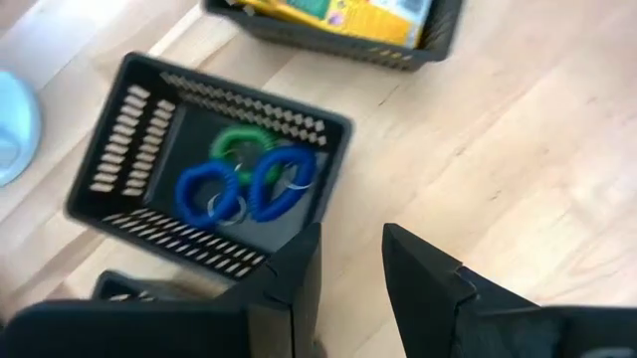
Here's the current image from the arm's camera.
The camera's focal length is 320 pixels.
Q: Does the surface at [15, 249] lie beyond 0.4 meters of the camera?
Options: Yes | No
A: No
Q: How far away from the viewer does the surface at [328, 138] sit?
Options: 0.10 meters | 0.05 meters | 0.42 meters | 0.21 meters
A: 0.21 meters
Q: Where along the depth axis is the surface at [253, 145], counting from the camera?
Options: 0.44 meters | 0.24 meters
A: 0.24 meters
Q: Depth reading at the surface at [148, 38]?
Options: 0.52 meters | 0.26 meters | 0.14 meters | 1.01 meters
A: 0.26 meters
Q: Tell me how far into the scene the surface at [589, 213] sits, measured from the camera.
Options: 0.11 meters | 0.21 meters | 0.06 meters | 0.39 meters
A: 0.21 meters
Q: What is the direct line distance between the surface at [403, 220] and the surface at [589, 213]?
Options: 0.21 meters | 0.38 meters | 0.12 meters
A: 0.12 meters
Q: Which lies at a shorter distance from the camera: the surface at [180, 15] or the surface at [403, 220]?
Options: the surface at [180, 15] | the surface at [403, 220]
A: the surface at [403, 220]
